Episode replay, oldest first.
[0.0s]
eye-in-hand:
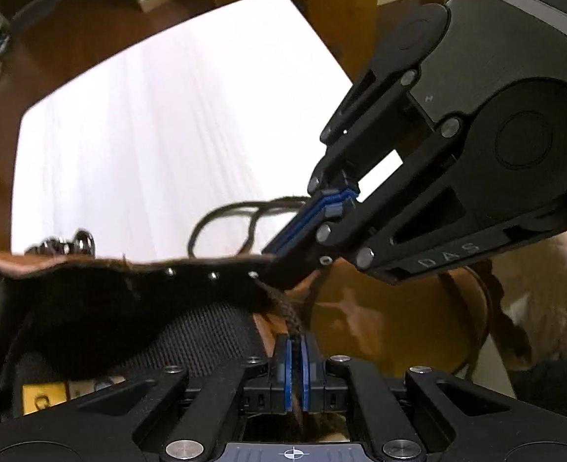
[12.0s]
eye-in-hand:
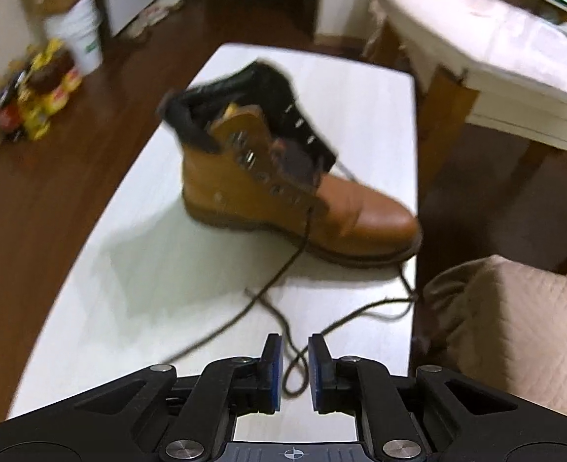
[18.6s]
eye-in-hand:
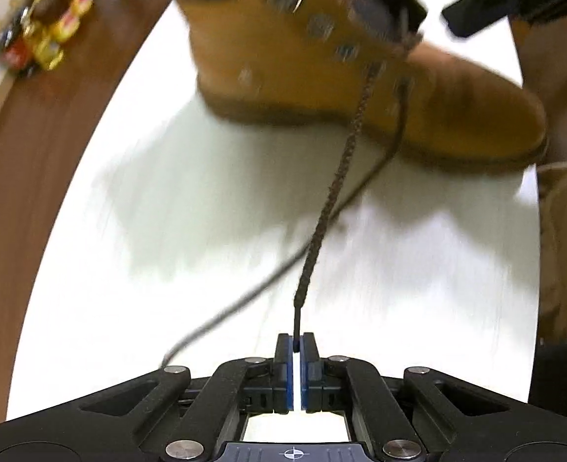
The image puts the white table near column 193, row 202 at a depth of 251 mm.
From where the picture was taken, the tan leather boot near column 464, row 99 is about 198 mm away.
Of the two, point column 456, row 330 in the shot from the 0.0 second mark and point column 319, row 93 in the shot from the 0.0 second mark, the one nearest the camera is point column 456, row 330 in the shot from the 0.0 second mark.
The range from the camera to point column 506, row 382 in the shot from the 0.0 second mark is 197 mm.
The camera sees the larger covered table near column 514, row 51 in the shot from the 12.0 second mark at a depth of 624 mm.
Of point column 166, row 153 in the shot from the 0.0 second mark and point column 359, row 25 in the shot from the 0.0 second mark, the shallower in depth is point column 166, row 153 in the shot from the 0.0 second mark.
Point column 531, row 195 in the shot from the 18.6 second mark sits 224 mm from the camera.
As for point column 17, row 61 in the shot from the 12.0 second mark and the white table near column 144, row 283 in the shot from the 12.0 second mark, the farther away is point column 17, row 61 in the shot from the 12.0 second mark.
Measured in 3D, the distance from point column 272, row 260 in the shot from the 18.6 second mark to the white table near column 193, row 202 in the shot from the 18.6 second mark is 70 mm.
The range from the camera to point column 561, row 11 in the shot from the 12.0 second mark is 1185 mm.
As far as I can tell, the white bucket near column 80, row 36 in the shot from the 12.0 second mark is 1543 mm from the camera.
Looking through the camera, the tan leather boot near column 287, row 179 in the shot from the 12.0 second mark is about 306 mm away.
